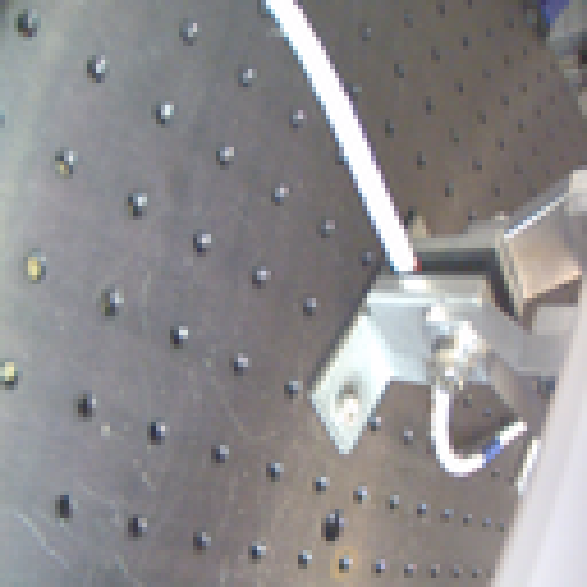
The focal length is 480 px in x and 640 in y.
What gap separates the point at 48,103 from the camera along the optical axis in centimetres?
12.5

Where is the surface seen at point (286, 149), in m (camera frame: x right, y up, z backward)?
(-0.001, 0.040, -0.177)

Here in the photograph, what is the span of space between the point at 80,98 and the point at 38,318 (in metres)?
0.05

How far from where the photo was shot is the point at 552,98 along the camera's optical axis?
33.7 centimetres

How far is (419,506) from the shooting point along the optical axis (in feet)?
0.77

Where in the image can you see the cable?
(346, 116)

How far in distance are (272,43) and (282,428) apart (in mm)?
109

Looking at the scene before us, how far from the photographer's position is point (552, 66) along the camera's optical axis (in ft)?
1.12

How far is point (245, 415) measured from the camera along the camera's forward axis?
0.547 ft

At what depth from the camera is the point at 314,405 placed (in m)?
0.18

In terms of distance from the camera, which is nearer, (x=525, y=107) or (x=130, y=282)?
(x=130, y=282)

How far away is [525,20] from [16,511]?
37.5 centimetres

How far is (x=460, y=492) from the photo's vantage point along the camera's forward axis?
25.2 centimetres

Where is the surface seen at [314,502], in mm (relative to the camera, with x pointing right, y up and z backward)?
(10, -63, -186)

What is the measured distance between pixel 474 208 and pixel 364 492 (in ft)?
0.45

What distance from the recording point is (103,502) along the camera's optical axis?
135 mm

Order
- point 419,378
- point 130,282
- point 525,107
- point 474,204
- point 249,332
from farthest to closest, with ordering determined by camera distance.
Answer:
1. point 525,107
2. point 474,204
3. point 419,378
4. point 249,332
5. point 130,282
